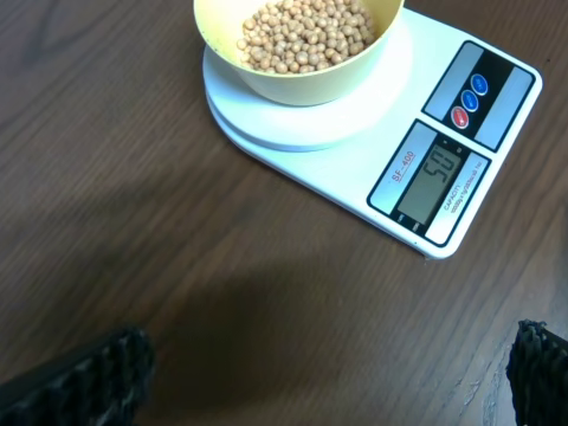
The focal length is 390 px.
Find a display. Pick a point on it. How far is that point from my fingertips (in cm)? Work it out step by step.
Where the fingertips would meet: pixel (329, 349), depth ≈ 9.5 cm
Display: pixel (440, 166), depth ≈ 24.3 cm
Forward = object depth − fingertip depth = 24.3 − 9.5 = 14.8 cm
Right of the fingertips ≈ 6.9 cm
Down from the fingertips ≈ -6.4 cm
Straight-line distance = √(forward² + right² + down²) = √(14.8² + 6.9² + (-6.4)²) = 17.5 cm
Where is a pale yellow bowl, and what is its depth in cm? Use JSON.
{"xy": [314, 88], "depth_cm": 21.3}
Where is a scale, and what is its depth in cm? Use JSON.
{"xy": [398, 148], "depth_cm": 24.7}
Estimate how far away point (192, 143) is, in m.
0.284
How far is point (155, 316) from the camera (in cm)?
24.5
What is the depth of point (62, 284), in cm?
25.7
